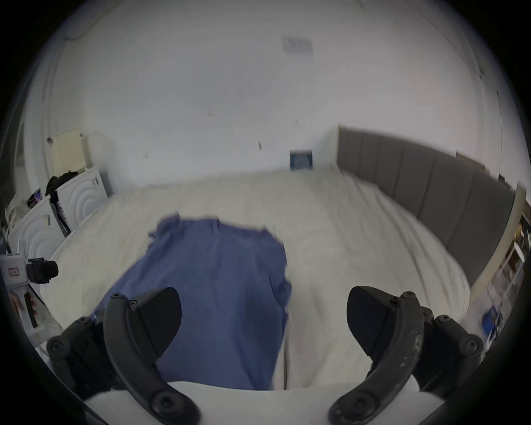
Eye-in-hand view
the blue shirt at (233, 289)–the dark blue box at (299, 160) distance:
107 cm
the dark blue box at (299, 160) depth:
115 cm
